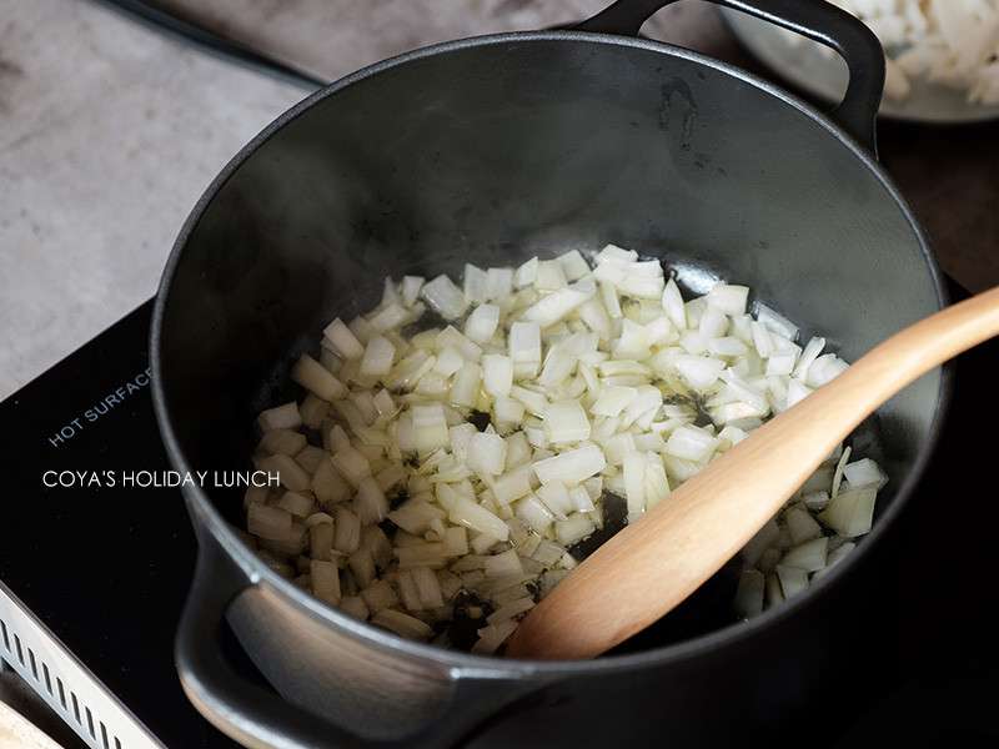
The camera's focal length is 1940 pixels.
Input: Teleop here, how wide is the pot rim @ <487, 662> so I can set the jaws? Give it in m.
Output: 0.215 meters.
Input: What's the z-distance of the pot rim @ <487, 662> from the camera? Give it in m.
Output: 0.513 meters.
